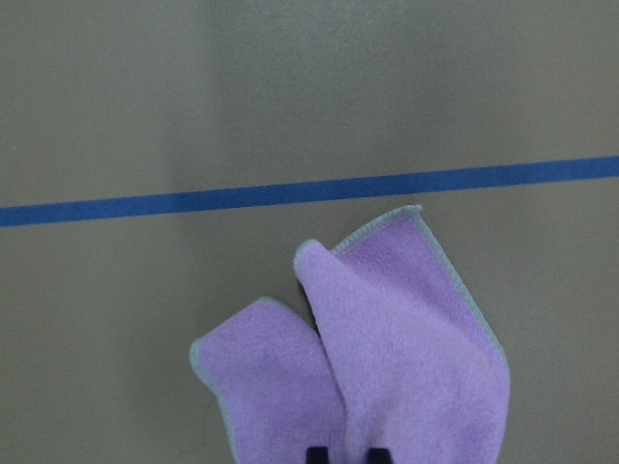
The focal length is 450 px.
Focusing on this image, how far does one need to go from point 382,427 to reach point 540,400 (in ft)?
0.323

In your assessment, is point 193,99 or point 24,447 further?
point 24,447

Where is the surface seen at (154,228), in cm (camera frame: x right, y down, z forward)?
(-8.1, -0.1, 23.2)

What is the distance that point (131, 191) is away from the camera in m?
0.231

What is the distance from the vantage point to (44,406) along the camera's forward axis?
9.68 inches

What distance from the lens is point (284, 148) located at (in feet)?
0.735

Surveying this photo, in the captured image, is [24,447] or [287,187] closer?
[287,187]

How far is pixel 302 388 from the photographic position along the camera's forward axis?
212mm

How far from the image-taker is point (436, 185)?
0.221 m

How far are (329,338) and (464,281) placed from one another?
7.7 centimetres

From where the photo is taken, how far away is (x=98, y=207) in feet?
0.763

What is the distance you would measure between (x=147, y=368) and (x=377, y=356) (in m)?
0.128

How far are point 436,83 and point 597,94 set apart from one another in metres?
0.076

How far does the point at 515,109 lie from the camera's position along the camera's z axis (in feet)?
0.707

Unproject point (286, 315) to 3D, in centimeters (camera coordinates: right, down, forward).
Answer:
(-1.2, 4.2, 21.9)

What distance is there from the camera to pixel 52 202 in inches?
9.20

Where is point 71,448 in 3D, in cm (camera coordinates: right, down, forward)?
(-13.3, 12.1, 24.7)

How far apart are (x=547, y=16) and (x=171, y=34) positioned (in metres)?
0.181

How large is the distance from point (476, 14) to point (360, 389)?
181 millimetres

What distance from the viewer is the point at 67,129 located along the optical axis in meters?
0.229

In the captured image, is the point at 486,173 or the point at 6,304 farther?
the point at 6,304
